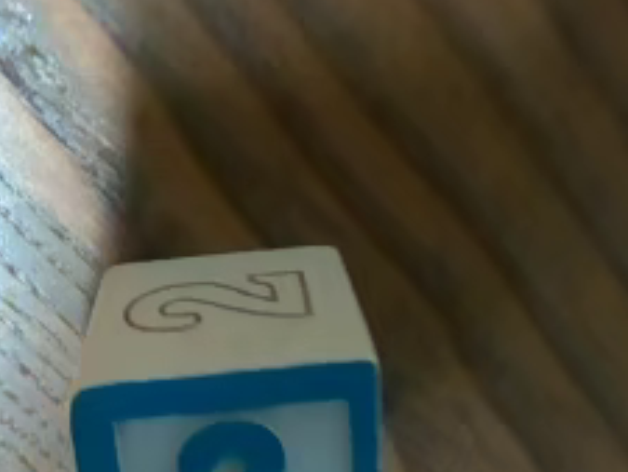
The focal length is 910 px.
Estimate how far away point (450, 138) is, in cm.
11.2
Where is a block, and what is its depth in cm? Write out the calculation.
Position in the image: (227, 395)
Endpoints: (76, 451), (379, 422)
Size in pixels = sqrt((379 - 76)^2 + (451 - 422)^2) = 304 px
Physical size: about 2.9 cm
Depth = focal length * physical size / size in pixels = 910 * 2.9 / 304 = 8.7 cm
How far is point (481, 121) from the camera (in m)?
0.11
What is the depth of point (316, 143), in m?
0.11
